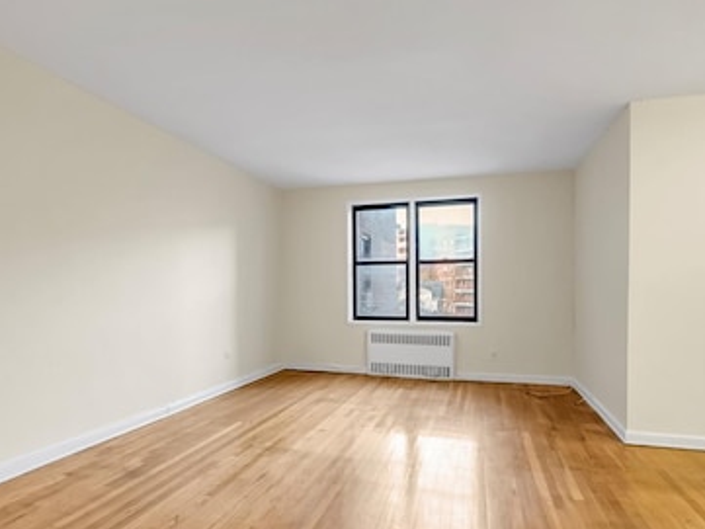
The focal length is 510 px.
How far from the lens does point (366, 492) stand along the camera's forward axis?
9.38 ft

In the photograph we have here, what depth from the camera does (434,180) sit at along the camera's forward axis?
6808 mm

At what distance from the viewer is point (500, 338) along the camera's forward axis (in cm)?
653

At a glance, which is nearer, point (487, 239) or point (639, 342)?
point (639, 342)

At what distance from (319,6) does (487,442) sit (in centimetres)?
315

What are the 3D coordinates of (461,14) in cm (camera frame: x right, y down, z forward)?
(53, -125, 273)

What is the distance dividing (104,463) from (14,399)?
705 millimetres

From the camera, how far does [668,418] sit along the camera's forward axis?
3933mm

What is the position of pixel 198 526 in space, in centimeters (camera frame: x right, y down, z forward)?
(-76, 129, 237)

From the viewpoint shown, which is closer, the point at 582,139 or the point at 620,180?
the point at 620,180

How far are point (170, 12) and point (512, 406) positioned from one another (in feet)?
14.5

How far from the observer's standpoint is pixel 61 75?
3.28 meters

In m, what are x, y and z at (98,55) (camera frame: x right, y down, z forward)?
(-1.55, -1.26, 3.01)

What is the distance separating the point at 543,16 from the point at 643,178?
183 centimetres

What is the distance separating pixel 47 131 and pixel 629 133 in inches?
163

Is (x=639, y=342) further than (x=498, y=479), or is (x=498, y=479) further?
(x=639, y=342)

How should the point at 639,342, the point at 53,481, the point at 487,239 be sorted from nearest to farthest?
the point at 53,481 < the point at 639,342 < the point at 487,239

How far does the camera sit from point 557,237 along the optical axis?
644 centimetres

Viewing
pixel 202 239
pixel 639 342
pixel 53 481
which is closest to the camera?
pixel 53 481

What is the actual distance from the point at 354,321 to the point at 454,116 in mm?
3415

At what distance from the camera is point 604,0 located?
2.66 metres

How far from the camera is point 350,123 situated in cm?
442

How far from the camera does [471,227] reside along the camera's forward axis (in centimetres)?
681
